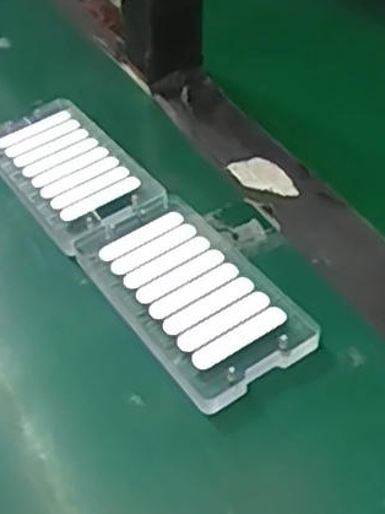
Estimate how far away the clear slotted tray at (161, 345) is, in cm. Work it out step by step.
Opposite edges: (169, 196), (302, 359)
True span ≈ 10.7 cm
Span in pixels = sqrt((302 - 169)^2 + (359 - 196)^2) = 210 px
Focal length ≈ 730 px
Depth = focal length * true span / span in pixels = 730 * 10.7 / 210 = 37.2 cm
